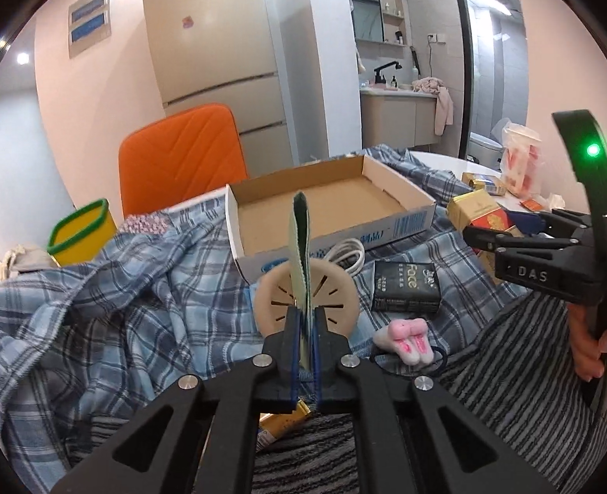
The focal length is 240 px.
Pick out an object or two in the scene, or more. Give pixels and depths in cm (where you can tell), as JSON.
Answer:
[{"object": "striped grey cloth", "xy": [507, 374]}, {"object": "shallow cardboard box", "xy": [410, 222], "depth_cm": 26.0}, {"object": "flat green felt pouch", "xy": [300, 241]}, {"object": "yellow tub", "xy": [79, 237]}, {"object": "orange chair", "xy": [180, 155], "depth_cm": 47.1}, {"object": "blue plaid shirt", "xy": [129, 304], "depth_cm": 20.6}]

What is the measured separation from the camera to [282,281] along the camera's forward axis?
0.177 m

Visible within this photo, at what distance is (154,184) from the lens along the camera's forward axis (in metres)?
0.493

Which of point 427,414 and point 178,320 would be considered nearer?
point 427,414

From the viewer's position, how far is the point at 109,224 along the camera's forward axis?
30.3cm

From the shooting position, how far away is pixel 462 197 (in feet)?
0.620

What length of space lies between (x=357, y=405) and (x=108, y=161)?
67.72 inches

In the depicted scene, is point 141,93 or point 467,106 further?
point 467,106

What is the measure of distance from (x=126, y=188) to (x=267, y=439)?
640mm

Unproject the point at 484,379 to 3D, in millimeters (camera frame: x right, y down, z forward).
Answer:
(131, 94, 115)

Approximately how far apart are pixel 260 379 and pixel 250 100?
109.2 centimetres

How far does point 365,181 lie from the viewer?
0.395 meters

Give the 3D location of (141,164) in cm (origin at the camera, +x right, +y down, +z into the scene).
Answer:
(-40.0, -20.6, 46.7)

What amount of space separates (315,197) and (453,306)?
0.256m

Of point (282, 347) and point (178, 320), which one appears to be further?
point (178, 320)

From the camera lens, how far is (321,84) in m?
1.043

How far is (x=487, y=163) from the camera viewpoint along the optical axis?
1729 millimetres

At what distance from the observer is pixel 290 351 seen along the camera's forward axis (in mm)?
85
